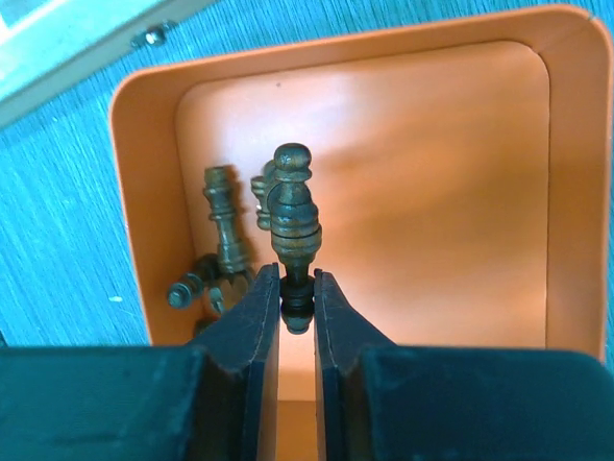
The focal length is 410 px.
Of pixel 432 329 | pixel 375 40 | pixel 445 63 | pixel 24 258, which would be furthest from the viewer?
pixel 24 258

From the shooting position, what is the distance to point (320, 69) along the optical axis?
0.196m

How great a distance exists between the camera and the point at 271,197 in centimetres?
13.0

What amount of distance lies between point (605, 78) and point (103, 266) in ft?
0.848

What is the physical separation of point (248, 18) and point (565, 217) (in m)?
0.173

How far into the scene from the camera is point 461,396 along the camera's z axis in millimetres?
32

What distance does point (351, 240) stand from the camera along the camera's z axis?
0.213 meters

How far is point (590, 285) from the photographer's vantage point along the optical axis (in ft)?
0.496

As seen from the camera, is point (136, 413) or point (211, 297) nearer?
point (136, 413)

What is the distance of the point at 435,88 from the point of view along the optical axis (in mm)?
189

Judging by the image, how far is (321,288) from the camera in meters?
0.121

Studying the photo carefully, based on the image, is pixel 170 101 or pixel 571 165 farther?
pixel 170 101

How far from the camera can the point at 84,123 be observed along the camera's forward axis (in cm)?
22.8

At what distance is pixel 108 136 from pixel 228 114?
0.074m

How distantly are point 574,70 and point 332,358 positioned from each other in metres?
0.149

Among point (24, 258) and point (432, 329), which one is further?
point (24, 258)

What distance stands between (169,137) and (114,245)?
80mm

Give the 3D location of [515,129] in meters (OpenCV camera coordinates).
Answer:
(0.097, -0.047, 0.188)

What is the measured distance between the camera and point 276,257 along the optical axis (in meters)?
0.222

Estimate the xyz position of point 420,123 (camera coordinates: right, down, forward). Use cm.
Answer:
(5.4, -5.1, 19.4)

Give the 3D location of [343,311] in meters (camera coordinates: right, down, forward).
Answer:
(0.009, 0.020, 0.102)

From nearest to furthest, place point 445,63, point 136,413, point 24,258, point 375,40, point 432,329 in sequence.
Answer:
point 136,413 → point 375,40 → point 445,63 → point 432,329 → point 24,258

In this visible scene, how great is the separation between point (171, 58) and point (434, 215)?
6.17 inches
